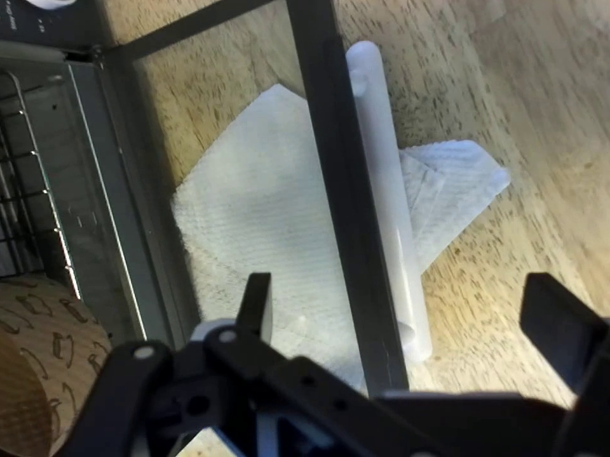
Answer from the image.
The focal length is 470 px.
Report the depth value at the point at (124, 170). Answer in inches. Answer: Its depth is about 13.5 in.
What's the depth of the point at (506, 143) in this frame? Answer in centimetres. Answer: About 28.7 cm.
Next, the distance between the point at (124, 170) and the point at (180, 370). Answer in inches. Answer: My estimate is 10.4 in.
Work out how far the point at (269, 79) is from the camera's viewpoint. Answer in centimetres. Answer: It's about 32.2 cm away.
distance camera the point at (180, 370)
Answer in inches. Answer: It's about 4.4 in away.
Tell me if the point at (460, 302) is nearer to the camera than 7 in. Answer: no
